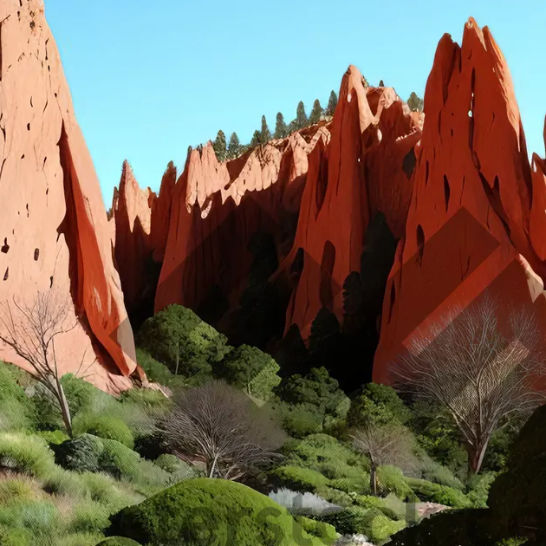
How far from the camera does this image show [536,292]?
32967mm

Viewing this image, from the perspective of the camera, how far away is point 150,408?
3026 cm

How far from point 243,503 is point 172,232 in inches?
1488

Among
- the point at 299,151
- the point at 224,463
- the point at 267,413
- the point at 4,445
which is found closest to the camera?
the point at 4,445

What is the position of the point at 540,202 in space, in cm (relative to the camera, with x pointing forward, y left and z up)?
(3401, -1068, 284)

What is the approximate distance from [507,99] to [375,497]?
20.1 meters

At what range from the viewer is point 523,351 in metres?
31.7

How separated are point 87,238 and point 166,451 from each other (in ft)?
37.8

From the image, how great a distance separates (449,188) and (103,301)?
15.1 m

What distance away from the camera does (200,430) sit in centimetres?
2315

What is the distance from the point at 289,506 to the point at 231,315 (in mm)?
29950

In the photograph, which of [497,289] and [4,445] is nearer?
[4,445]

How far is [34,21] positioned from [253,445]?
1997cm

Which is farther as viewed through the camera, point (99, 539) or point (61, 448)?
point (61, 448)

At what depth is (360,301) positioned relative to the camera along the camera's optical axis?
1699 inches

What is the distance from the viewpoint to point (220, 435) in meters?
23.3

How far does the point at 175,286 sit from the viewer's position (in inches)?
2023

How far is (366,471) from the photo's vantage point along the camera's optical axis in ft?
83.7

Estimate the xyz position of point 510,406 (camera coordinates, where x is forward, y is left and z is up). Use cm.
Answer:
(2992, -850, -473)

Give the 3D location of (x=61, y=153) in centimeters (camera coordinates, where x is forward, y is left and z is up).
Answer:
(3516, 815, 457)

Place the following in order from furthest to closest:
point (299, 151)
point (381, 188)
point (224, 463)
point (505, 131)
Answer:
point (299, 151), point (381, 188), point (505, 131), point (224, 463)

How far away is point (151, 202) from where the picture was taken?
2664 inches

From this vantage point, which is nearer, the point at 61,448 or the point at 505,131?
the point at 61,448
